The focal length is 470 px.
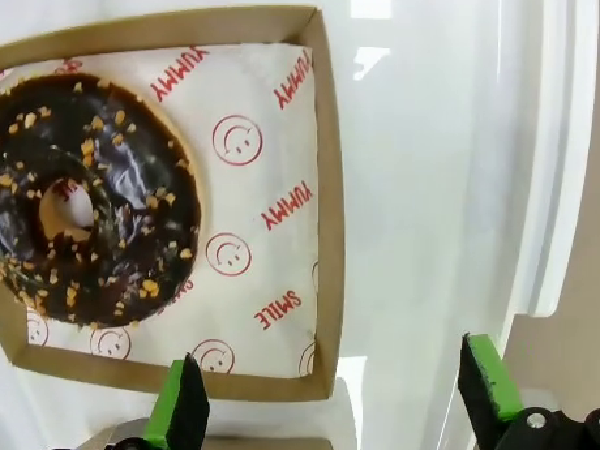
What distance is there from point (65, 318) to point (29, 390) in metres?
0.11

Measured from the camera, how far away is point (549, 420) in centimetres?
9.2

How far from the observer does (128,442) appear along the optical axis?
97mm

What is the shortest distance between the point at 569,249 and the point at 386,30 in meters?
0.10

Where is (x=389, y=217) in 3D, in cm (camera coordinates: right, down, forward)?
(3.2, -0.3, 16.7)

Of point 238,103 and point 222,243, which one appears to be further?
point 222,243

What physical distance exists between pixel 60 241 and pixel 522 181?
15.9cm

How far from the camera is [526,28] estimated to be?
0.430 feet

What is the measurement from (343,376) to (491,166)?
10.6 centimetres

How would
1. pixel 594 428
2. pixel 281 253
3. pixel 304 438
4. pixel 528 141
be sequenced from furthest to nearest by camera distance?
pixel 304 438 > pixel 281 253 > pixel 528 141 > pixel 594 428

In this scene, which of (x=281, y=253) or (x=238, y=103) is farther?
(x=281, y=253)

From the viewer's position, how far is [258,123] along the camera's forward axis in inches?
6.16

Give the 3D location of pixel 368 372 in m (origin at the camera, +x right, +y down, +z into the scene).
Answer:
(0.029, 0.063, 0.195)

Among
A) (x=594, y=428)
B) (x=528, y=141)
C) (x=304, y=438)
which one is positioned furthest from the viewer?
(x=304, y=438)

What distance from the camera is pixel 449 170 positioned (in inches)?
6.25

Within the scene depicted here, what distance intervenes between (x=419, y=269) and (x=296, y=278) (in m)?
0.05

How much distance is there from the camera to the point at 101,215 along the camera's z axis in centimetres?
14.3

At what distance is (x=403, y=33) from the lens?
0.464ft

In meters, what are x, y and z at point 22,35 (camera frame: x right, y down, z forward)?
(-0.105, -0.072, 0.148)

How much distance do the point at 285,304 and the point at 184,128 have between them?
77 millimetres

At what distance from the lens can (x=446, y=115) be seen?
15.1 centimetres

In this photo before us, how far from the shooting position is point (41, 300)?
152 mm

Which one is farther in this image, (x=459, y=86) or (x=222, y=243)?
(x=222, y=243)
